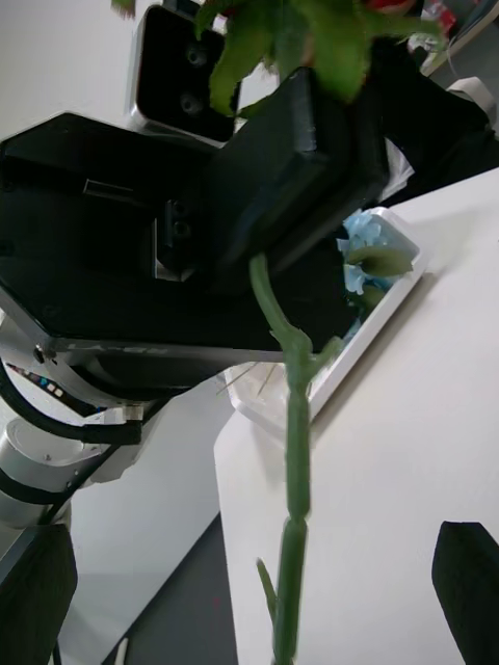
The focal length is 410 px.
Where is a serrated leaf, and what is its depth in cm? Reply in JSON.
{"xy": [376, 262], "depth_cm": 60.2}
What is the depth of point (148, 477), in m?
2.504
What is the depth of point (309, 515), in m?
0.487
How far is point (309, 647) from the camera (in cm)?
36.4
